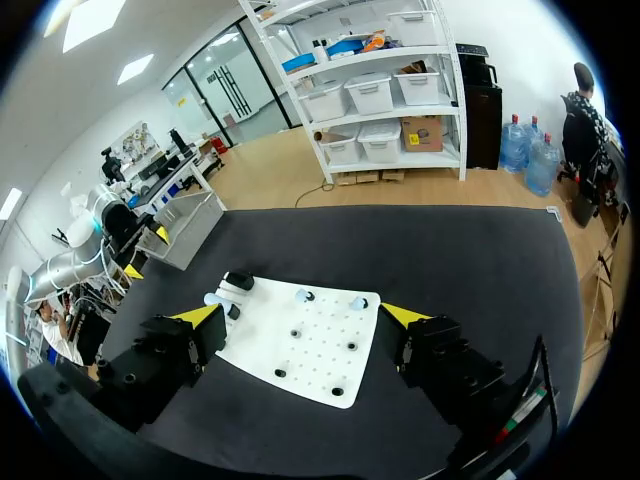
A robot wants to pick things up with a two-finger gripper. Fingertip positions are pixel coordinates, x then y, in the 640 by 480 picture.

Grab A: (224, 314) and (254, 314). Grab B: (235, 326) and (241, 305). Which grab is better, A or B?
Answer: B

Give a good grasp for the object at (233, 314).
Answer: [[233, 327], [245, 305]]

